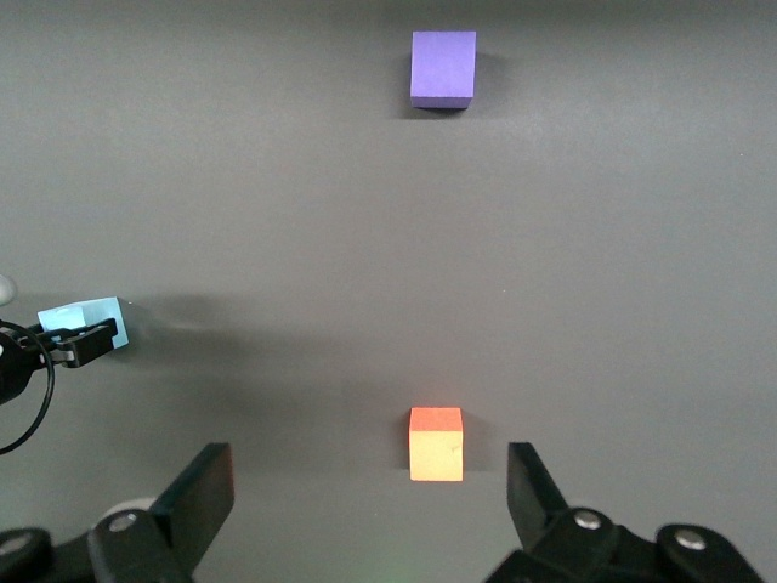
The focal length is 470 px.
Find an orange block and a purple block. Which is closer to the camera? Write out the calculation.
Orange block: pixel (435, 425), depth ~ 54.8 cm
Purple block: pixel (443, 55), depth ~ 45.3 cm
Compare the depths: 45.3 < 54.8
Closer to the camera: purple block
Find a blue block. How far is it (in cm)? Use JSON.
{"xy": [88, 312], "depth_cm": 54.3}
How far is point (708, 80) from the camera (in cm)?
49.2
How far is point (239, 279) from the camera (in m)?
0.57
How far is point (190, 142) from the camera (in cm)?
54.6
